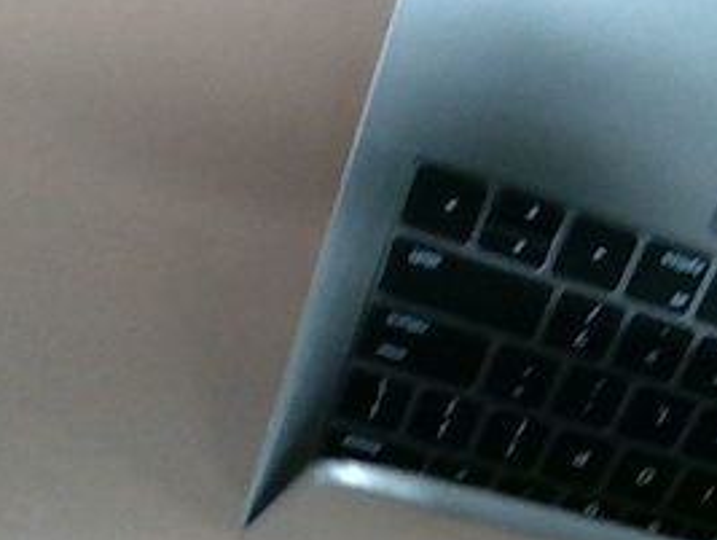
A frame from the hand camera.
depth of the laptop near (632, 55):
23 cm
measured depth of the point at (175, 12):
24 cm
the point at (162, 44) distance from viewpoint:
24 cm
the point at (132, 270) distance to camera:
26 cm
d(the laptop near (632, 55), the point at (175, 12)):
10 cm
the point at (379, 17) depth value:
23 cm
